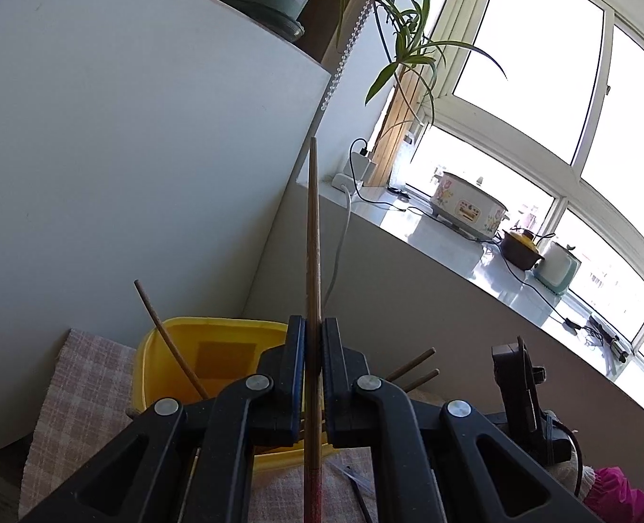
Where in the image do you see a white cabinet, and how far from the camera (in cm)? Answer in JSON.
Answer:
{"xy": [96, 141], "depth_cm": 17.3}

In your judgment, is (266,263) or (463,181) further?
(463,181)

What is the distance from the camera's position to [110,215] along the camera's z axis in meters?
0.226

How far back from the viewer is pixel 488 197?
0.773 m

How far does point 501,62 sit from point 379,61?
80.4cm

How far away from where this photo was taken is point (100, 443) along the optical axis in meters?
0.172

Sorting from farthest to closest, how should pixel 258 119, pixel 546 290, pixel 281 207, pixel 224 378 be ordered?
pixel 546 290 > pixel 281 207 > pixel 258 119 > pixel 224 378

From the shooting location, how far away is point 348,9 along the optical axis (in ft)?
1.133

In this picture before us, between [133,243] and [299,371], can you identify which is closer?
[299,371]

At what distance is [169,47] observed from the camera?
17.6cm

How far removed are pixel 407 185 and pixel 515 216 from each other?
1.589 feet

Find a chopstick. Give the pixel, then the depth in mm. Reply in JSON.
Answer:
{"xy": [313, 255], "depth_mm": 134}

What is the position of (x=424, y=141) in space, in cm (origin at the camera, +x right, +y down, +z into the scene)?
(42.7, -49.5, 108.7)

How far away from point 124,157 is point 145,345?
17.0 cm

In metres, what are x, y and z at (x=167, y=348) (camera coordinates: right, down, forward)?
(-0.113, 0.065, 0.186)

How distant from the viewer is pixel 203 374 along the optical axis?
230 millimetres

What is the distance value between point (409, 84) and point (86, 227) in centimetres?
84.7

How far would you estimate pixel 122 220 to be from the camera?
24.3cm

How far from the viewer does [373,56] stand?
46.0cm
